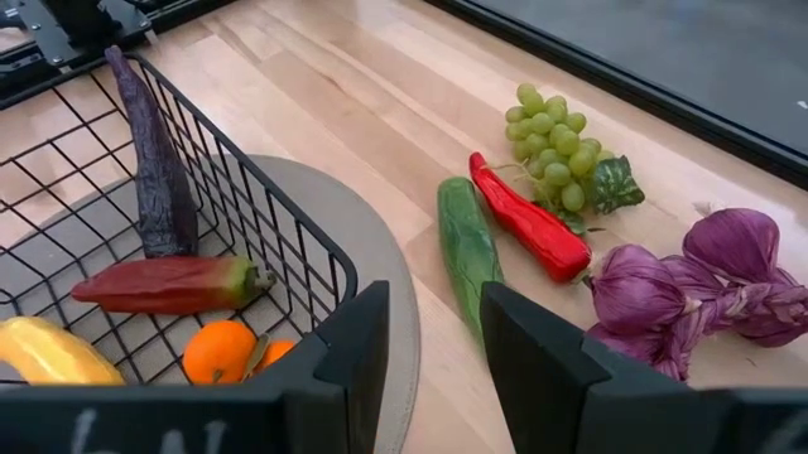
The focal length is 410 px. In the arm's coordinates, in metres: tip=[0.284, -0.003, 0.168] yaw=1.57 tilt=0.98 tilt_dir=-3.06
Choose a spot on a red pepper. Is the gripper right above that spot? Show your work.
Red pepper: at (562, 252)
Where the gripper would land: (456, 420)
Error right in the image ~ 0.083 m
Error up in the image ~ 0.104 m
Image right, in the arm's axes = (cos(yaw), sin(yaw)) = (cos(1.57), sin(1.57)) = (0.001, 1.000)
Image up, in the arm's axes = (-sin(yaw), cos(yaw)) = (-1.000, 0.001)
Move = error right * image right + error up * image up = 0.083 * (0.001, 1.000) + 0.104 * (-1.000, 0.001) = (-0.104, 0.083) m
Goal = tip + move = (0.284, -0.003) + (-0.104, 0.083) = (0.180, 0.080) m
Length of the move = sqrt((-0.104)**2 + 0.083**2) = 0.133 m
Lined up (within 0.02 m)? 0.133 >= 0.02, so no
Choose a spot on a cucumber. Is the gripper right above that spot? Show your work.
Cucumber: at (467, 240)
Where the gripper would land: (456, 420)
Error right in the image ~ 0.017 m
Error up in the image ~ 0.114 m
Image right, in the arm's axes = (cos(yaw), sin(yaw)) = (cos(1.57), sin(1.57)) = (0.001, 1.000)
Image up, in the arm's axes = (-sin(yaw), cos(yaw)) = (-1.000, 0.001)
Move = error right * image right + error up * image up = 0.017 * (0.001, 1.000) + 0.114 * (-1.000, 0.001) = (-0.114, 0.017) m
Goal = tip + move = (0.284, -0.003) + (-0.114, 0.017) = (0.170, 0.014) m
Length of the move = sqrt((-0.114)**2 + 0.017**2) = 0.115 m
Lined up (within 0.02 m)? 0.115 >= 0.02, so no
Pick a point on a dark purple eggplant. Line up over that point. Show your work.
Dark purple eggplant: at (167, 207)
Where the gripper would land: (456, 420)
Error right in the image ~ -0.198 m
Error up in the image ~ 0.132 m
Image right, in the arm's axes = (cos(yaw), sin(yaw)) = (cos(1.57), sin(1.57)) = (0.001, 1.000)
Image up, in the arm's axes = (-sin(yaw), cos(yaw)) = (-1.000, 0.001)
Move = error right * image right + error up * image up = -0.198 * (0.001, 1.000) + 0.132 * (-1.000, 0.001) = (-0.132, -0.198) m
Goal = tip + move = (0.284, -0.003) + (-0.132, -0.198) = (0.152, -0.201) m
Length of the move = sqrt((-0.132)**2 + (-0.198)**2) = 0.238 m
Lined up to begin with (within 0.02 m)? 0.238 >= 0.02, so no
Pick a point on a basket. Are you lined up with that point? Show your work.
Basket: at (71, 259)
Where the gripper would land: (456, 420)
Error right in the image ~ -0.318 m
Error up in the image ~ 0.126 m
Image right, in the arm's axes = (cos(yaw), sin(yaw)) = (cos(1.57), sin(1.57)) = (0.001, 1.000)
Image up, in the arm's axes = (-sin(yaw), cos(yaw)) = (-1.000, 0.001)
Move = error right * image right + error up * image up = -0.318 * (0.001, 1.000) + 0.126 * (-1.000, 0.001) = (-0.126, -0.318) m
Goal = tip + move = (0.284, -0.003) + (-0.126, -0.318) = (0.158, -0.321) m
Length of the move = sqrt((-0.126)**2 + (-0.318)**2) = 0.342 m
Lined up (within 0.02 m)? 0.342 >= 0.02, so no
